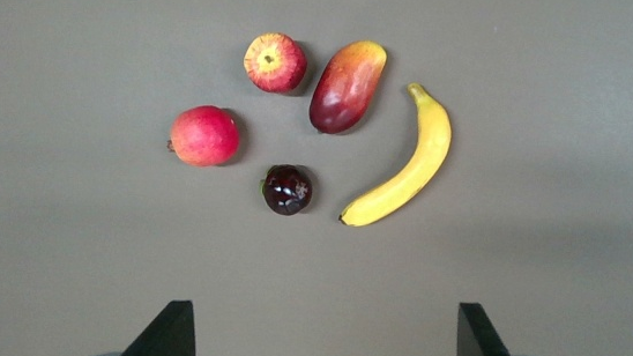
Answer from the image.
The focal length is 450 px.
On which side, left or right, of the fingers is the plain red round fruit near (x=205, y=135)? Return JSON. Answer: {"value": "left"}
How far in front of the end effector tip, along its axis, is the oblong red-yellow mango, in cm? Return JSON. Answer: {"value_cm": 35.4}
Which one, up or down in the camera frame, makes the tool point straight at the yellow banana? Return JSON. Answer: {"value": "up"}
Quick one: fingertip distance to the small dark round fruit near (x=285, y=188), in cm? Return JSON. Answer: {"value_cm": 37.2}
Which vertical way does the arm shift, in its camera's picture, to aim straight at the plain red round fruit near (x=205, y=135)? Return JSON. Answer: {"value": "up"}
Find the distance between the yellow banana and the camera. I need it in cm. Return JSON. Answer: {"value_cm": 52.2}
